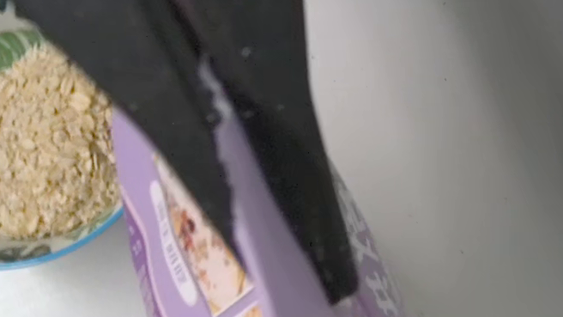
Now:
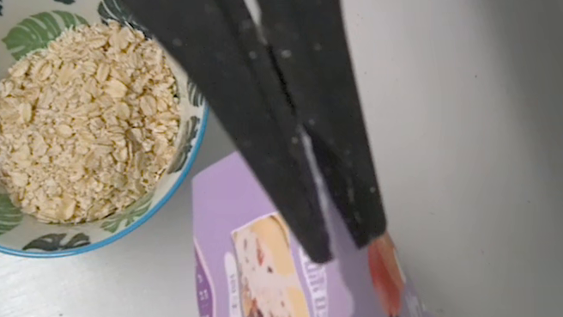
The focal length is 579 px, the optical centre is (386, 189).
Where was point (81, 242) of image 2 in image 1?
[42, 252]
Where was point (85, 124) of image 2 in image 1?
[48, 137]
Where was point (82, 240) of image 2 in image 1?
[43, 250]
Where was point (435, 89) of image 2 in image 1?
[405, 93]
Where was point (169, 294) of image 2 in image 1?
[140, 311]
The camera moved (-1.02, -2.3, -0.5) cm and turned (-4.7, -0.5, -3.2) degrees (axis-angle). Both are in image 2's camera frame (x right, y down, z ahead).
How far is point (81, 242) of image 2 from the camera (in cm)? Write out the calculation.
Match in image 1: (42, 252)
Lens distortion: small
Corrected for the turn = (42, 252) rotated by (4.7, 0.5, 3.2) degrees = (49, 185)
Shift in y = 185 - 242 = -57 px
Pixels from centre = 185 - 189 = -4 px
Depth = (focal length * move down - pixels from centre * move ahead) / shift = (579 * (-2.3) - (-4) * (-0.5)) / (-57) = (-1331.7 - 2) / (-57) = -1333.7 / (-57) = 23.4 cm
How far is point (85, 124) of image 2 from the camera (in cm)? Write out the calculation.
Match in image 1: (48, 137)
Lens distortion: small
Corrected for the turn = (48, 137) rotated by (4.7, 0.5, 3.2) degrees = (55, 70)
Shift in y = 70 - 124 = -54 px
Pixels from centre = 70 - 189 = -119 px
Depth = (focal length * move down - pixels from centre * move ahead) / shift = (579 * (-2.3) - (-119) * (-0.5)) / (-54) = (-1331.7 - 59.5) / (-54) = -1391.2 / (-54) = 25.8 cm
